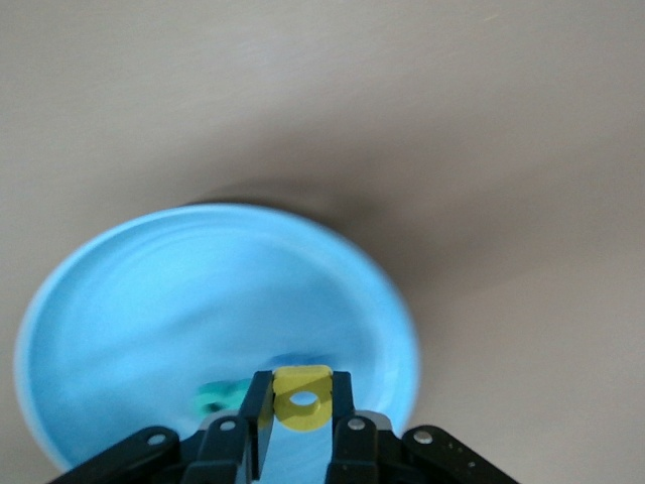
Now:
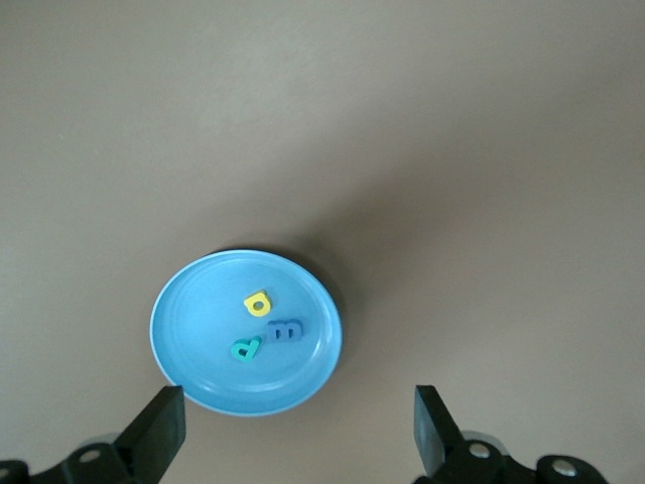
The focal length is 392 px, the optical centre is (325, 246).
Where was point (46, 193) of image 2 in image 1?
out of view
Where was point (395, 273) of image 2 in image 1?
[519, 295]
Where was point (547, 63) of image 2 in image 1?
out of view
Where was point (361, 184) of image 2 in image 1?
[508, 112]
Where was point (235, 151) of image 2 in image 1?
out of view
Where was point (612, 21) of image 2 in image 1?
out of view
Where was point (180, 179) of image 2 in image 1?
[139, 27]
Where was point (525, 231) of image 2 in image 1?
out of view
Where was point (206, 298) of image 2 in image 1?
[158, 297]
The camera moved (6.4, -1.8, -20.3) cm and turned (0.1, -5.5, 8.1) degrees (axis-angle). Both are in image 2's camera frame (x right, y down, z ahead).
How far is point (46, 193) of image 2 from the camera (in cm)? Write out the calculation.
Match in image 1: out of view, so can't triangulate
Estimated depth ≈ 37.2 cm
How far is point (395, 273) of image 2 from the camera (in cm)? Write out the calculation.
Match in image 1: (519, 295)
Lens distortion: small
With the camera's turn undone = (519, 295) rotated by (-0.1, 5.5, -8.1) degrees = (574, 266)
Parallax in x = 574 − 395 = 179 px
Pixels from centre = 574 − 325 = 249 px
Depth = (focal length × move right − pixels from centre × move ahead) / parallax = (392 × 6.4 − 249 × (-20.3)) / 179 = (2508.8 − (-5054.7)) / 179 = 7563.5 / 179 = 42.3 cm
